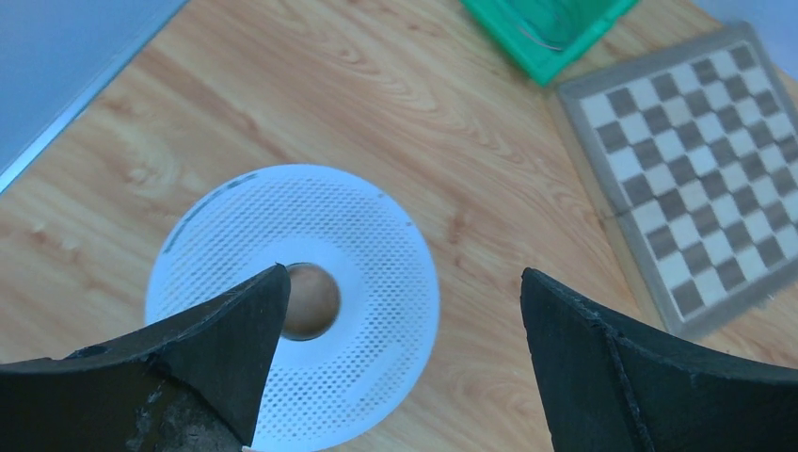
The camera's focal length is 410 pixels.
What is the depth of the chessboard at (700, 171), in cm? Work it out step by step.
Physical size ≈ 28.6 cm
Opposite edges: (648, 55), (760, 303)
Size in the image = √((760 − 648)² + (303 − 55)²) = 272 px
Distance = focal length × physical size / size in the image = 410 × 28.6 / 272 = 43.1 cm
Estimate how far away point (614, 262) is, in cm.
41.7
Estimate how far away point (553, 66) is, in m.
0.388
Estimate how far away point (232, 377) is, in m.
0.103
